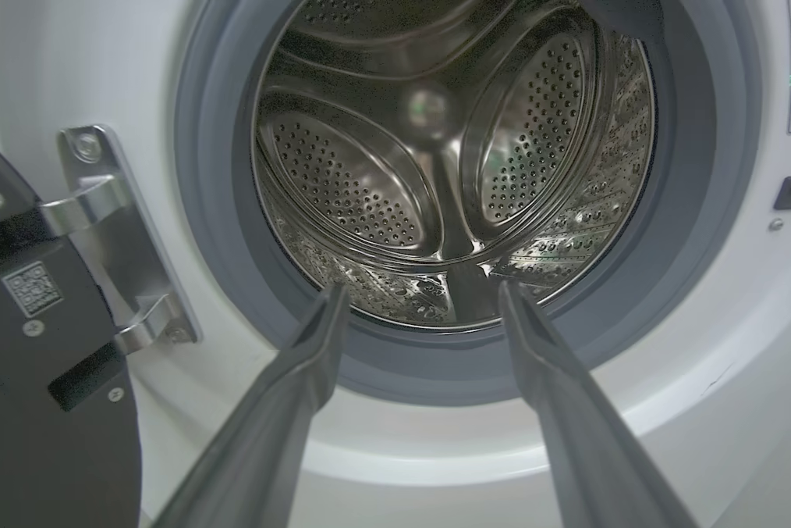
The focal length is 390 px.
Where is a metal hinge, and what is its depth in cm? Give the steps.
Location: (100, 215)
Opposite edges: (60, 134), (150, 343)
Size in pixels = sqrt((150 - 60)^2 + (343 - 134)^2) = 228 px
Actual size ≈ 12.2 cm
Distance from the camera = focal length * actual size / size in pixels = 390 * 12.2 / 228 = 20.9 cm
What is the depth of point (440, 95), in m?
0.559
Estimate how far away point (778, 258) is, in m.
0.269
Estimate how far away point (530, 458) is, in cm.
35.5
